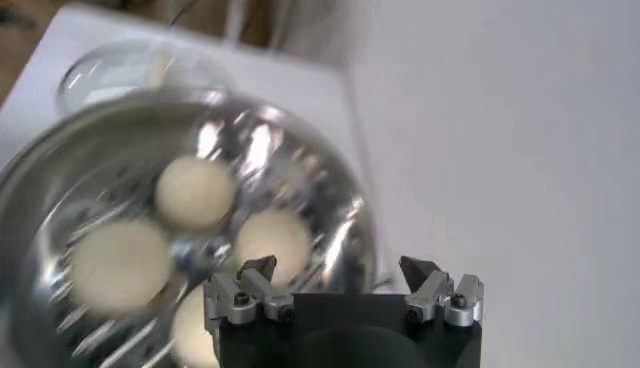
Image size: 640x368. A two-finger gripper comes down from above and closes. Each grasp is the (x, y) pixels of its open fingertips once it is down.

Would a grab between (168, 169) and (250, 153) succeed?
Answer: No

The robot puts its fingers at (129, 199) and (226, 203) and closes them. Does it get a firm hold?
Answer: No

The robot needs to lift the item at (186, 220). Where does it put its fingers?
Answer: [[147, 196], [241, 196]]

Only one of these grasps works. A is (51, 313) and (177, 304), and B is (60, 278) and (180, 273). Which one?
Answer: B

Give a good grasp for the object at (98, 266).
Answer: [[64, 297], [174, 241]]

